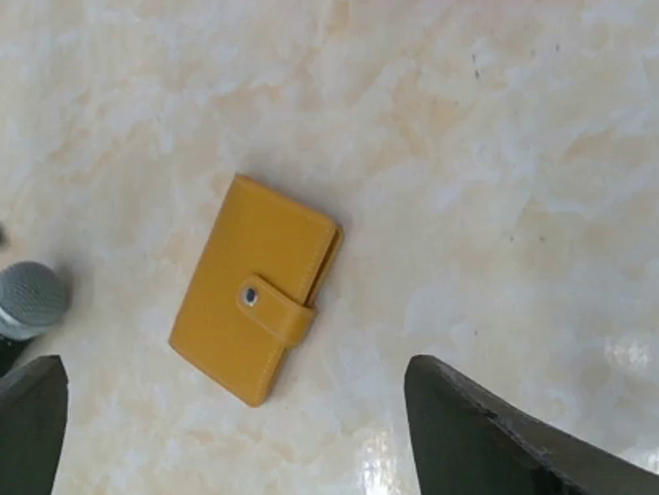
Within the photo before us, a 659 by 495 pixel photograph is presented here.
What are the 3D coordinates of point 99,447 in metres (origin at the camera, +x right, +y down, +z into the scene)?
(-0.150, 0.130, 0.435)

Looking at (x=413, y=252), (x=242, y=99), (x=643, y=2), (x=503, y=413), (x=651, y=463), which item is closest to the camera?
(x=503, y=413)

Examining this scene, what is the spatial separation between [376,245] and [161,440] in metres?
0.18

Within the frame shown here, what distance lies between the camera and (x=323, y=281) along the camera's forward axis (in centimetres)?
35.1

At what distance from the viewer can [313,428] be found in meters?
0.35

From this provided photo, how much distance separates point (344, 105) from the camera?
0.36m

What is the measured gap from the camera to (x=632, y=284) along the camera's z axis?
27.7 centimetres

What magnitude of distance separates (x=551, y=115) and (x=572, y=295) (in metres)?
0.07

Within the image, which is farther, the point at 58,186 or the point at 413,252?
the point at 58,186

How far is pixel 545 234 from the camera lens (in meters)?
0.30

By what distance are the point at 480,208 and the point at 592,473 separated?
0.23m

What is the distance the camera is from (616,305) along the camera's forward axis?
27.9 cm

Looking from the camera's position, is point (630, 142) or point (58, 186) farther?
point (58, 186)

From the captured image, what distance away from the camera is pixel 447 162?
325 millimetres

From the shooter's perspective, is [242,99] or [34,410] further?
[242,99]

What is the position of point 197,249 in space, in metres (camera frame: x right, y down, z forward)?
(-0.079, 0.001, 0.406)

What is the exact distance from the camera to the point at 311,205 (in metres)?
0.36

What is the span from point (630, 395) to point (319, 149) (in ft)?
0.61

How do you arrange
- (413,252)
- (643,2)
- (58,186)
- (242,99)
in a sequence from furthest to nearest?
(58,186) → (242,99) → (413,252) → (643,2)

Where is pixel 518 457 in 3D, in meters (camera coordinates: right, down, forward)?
(0.024, 0.027, 0.093)

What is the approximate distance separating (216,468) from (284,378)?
0.07m

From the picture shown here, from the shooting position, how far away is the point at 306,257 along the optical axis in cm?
34.1

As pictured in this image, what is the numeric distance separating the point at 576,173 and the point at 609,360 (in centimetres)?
7.5
